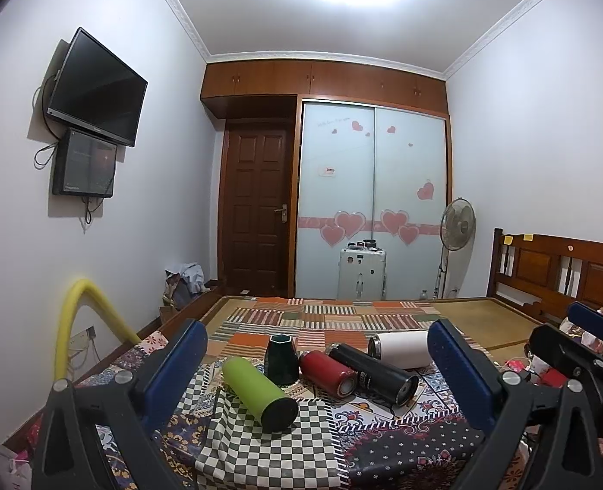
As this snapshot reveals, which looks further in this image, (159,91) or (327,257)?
(327,257)

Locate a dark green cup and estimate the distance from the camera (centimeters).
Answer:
[282, 358], 47.5 centimeters

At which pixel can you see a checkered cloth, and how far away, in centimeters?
(270, 455), 27.6 centimeters

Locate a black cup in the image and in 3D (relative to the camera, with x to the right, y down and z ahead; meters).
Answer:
[374, 375], at (0.125, 0.231, 0.416)

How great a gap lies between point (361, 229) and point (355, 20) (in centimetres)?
190.9

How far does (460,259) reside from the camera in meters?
2.098

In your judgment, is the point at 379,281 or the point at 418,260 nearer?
the point at 379,281

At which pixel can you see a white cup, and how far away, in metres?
(402, 349), 0.485 metres

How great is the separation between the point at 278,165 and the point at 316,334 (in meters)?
2.256

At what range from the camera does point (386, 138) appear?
2.315m

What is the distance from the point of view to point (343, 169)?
7.775 ft

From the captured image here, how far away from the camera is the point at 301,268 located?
2472mm

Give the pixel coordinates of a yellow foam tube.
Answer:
[66,316]

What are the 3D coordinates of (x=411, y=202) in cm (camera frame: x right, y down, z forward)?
(104.5, -40.7, 236.5)

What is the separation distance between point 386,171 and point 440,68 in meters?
1.362

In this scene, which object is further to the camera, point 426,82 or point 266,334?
point 426,82

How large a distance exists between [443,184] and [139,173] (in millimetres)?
2651

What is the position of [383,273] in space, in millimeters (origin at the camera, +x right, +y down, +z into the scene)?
(651, 225, 2049)

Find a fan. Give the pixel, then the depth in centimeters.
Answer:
[458, 226], 183.8 centimeters

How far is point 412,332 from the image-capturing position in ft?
1.713

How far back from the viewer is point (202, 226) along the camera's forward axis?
9.268ft

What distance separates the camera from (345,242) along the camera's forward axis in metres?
2.434

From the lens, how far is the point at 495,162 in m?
1.569
